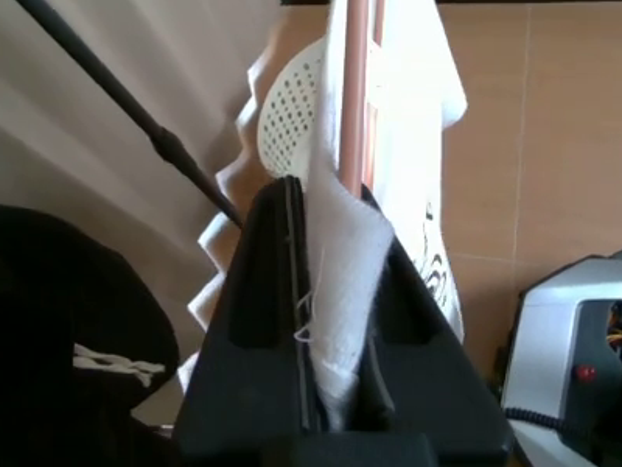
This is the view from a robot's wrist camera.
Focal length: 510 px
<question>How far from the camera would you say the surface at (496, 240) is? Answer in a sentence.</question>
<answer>The depth of the surface at (496, 240) is 1.29 meters.</answer>
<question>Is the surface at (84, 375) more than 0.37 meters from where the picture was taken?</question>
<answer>yes</answer>
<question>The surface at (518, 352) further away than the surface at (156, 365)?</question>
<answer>yes</answer>
